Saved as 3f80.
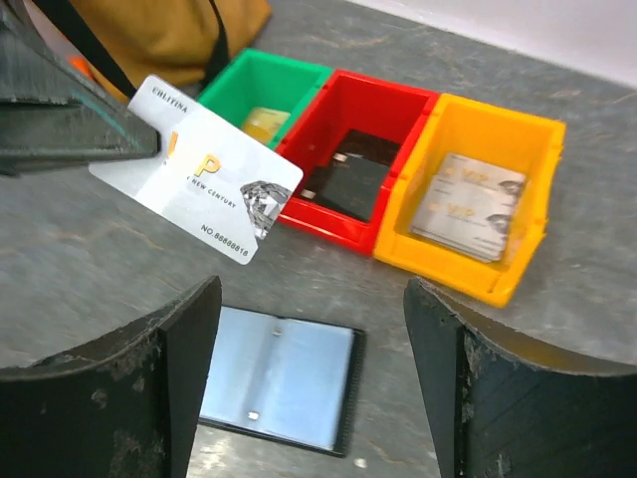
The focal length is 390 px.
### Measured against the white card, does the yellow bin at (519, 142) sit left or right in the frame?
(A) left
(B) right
B

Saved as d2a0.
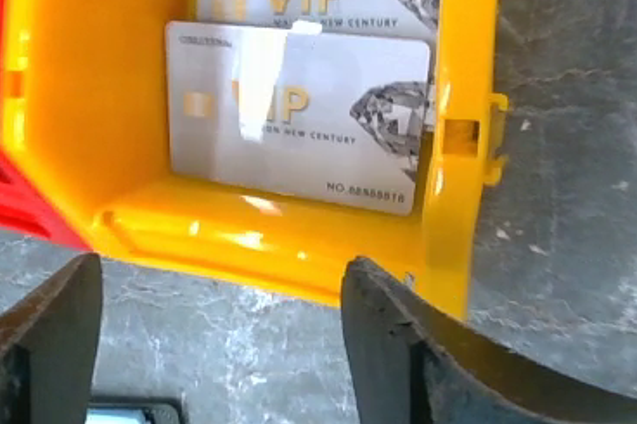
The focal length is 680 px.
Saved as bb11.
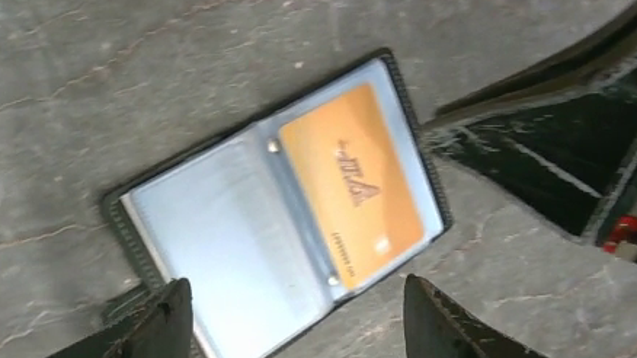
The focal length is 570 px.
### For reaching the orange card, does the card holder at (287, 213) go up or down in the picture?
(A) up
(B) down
A

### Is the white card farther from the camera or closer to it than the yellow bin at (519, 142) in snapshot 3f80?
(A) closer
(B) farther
A

